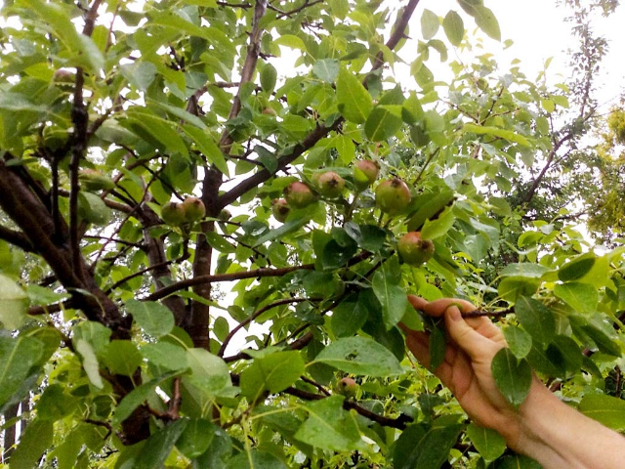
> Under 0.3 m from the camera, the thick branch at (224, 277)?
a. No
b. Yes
a. No
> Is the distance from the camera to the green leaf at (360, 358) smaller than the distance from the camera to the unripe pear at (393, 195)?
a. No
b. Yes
b. Yes
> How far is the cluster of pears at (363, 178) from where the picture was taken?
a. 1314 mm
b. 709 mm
b. 709 mm
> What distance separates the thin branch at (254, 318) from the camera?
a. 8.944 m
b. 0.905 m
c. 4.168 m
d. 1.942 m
b. 0.905 m
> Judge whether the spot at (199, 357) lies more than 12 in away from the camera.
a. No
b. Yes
b. Yes
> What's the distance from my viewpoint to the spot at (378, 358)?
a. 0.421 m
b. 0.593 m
b. 0.593 m
